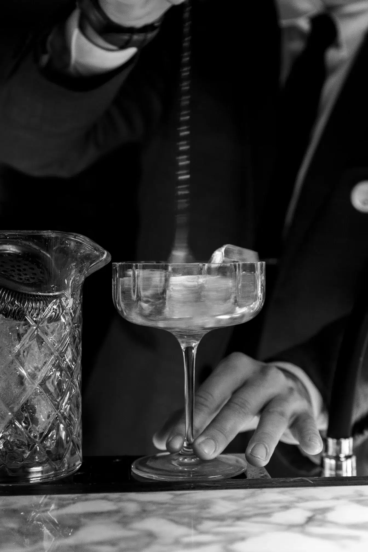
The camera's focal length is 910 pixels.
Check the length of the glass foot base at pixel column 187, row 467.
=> 80 millimeters.
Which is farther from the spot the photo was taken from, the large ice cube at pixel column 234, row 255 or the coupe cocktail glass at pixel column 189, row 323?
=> The large ice cube.
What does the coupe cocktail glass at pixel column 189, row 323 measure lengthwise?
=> 145 millimeters.
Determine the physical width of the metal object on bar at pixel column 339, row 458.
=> 27 millimeters.
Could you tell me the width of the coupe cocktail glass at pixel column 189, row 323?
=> 92 millimeters.
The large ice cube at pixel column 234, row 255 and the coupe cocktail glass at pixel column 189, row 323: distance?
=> 129 millimeters.
